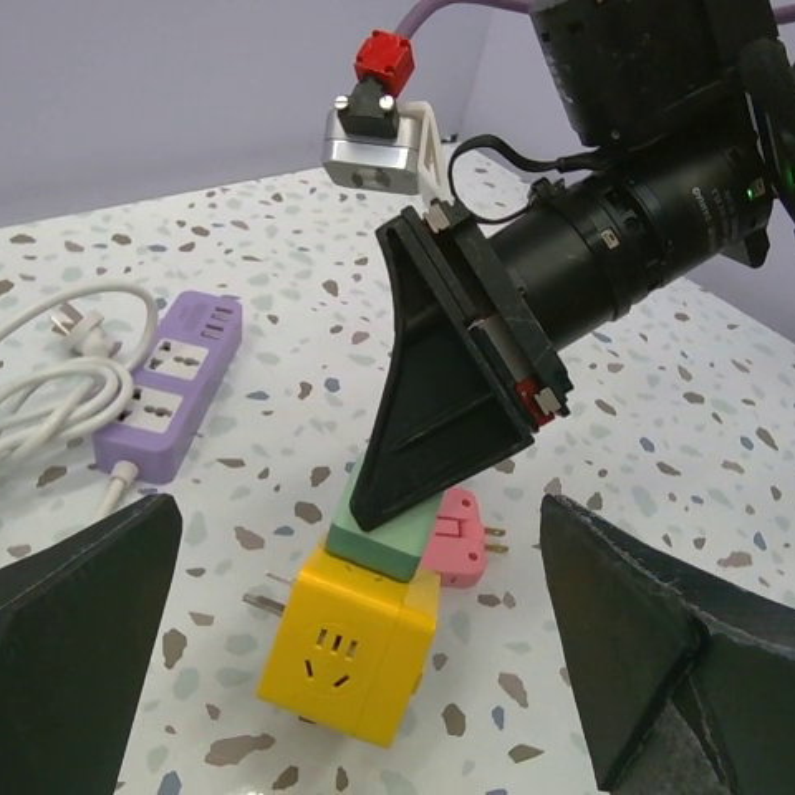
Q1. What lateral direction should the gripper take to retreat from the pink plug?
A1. left

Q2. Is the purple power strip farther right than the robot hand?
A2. no

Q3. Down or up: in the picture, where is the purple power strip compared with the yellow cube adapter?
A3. up

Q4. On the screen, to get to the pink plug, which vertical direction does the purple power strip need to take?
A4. down

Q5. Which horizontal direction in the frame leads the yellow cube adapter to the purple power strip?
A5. left

